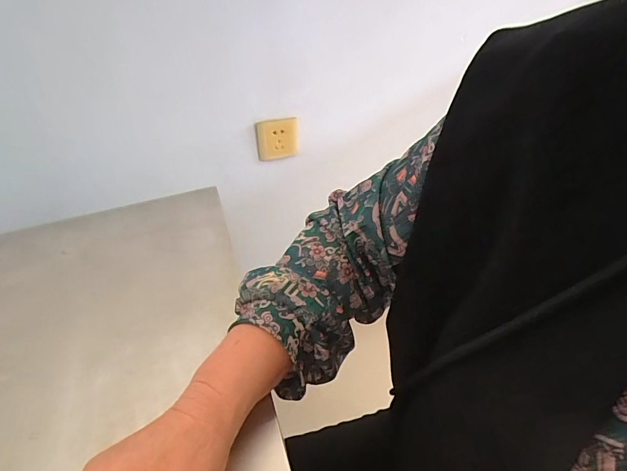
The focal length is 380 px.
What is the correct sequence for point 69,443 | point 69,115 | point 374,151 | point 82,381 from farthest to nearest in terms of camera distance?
point 374,151, point 69,115, point 82,381, point 69,443

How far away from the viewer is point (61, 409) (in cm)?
30.7

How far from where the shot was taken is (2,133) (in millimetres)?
659

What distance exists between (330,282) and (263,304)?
0.060 metres

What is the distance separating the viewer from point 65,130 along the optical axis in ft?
2.211

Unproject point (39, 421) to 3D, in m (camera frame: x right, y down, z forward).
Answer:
(-0.213, 0.145, 0.299)

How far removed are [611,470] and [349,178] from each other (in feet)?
2.760

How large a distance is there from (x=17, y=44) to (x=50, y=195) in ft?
1.066

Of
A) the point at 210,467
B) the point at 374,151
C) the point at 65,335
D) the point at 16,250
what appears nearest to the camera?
the point at 210,467

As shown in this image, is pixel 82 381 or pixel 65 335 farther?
pixel 65 335

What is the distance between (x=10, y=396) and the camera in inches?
12.45

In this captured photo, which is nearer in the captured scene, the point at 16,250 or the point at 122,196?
the point at 16,250

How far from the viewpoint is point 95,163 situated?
75.1 cm

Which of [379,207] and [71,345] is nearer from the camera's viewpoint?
[379,207]

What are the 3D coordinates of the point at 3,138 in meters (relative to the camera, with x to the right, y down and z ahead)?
(-0.536, -0.167, 0.666)

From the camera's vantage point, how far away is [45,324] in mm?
375

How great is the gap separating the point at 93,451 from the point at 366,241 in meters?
0.261

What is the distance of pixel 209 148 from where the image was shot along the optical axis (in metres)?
0.789

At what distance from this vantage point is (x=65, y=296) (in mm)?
402

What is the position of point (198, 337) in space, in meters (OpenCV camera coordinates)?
(-0.106, 0.094, 0.354)

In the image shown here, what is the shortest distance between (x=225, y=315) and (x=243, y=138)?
504mm

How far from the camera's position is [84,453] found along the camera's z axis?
28.1cm

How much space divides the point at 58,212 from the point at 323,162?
1.901ft
